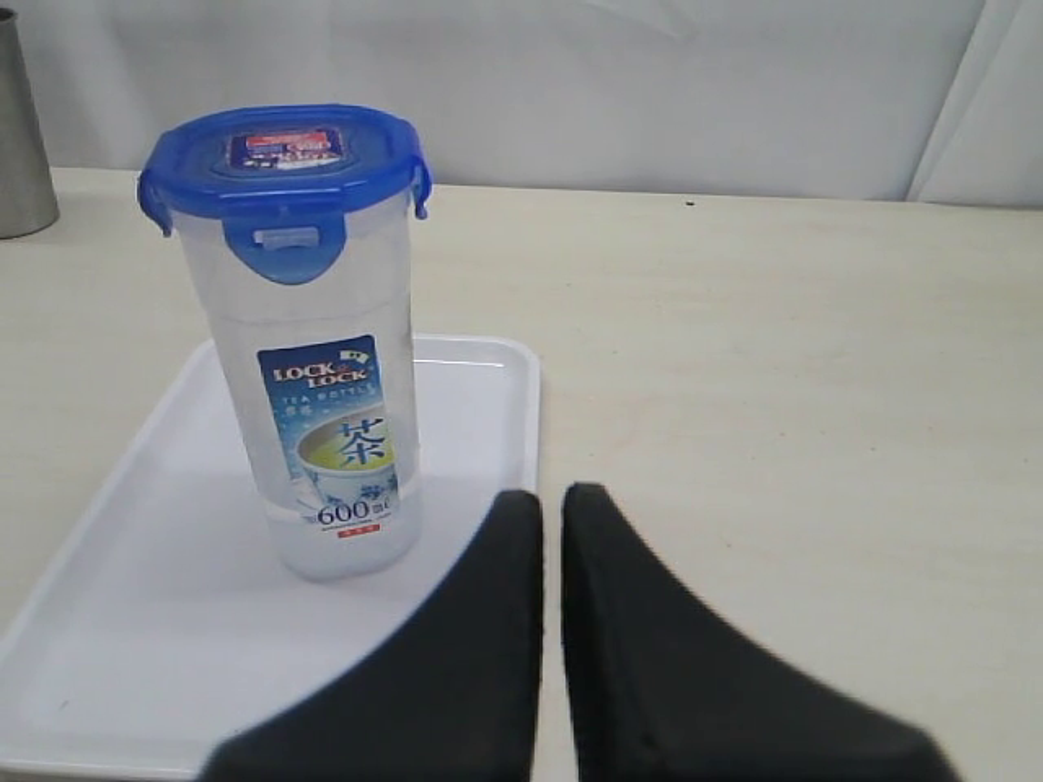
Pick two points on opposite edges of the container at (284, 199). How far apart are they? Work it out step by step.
True size: about 18.0 cm
Opposite edges: (254, 109), (420, 527)
Size in pixels = sqrt((420 - 254)^2 + (527 - 109)^2) = 450 px
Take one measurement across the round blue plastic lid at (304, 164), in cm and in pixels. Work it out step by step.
True size: about 8.3 cm
Opposite edges: (142, 175), (422, 157)
Size in pixels = sqrt((422 - 142)^2 + (175 - 157)^2) = 281 px
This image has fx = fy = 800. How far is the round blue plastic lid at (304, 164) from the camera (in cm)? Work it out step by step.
Depth = focal length * true size / size in pixels = 800 * 8.3 / 281 = 23.6 cm
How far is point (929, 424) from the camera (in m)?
0.431
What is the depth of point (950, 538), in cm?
36.4
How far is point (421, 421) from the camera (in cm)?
42.5
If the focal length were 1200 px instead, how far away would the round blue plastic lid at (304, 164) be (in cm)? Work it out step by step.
Depth = focal length * true size / size in pixels = 1200 * 8.3 / 281 = 35.4 cm
